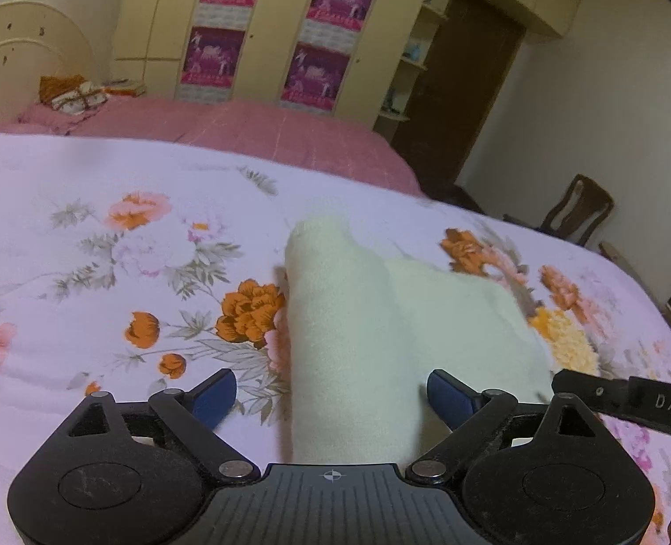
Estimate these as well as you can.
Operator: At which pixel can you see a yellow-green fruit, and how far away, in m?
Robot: I can't spot any yellow-green fruit.
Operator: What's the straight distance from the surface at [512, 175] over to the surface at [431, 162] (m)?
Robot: 0.81 m
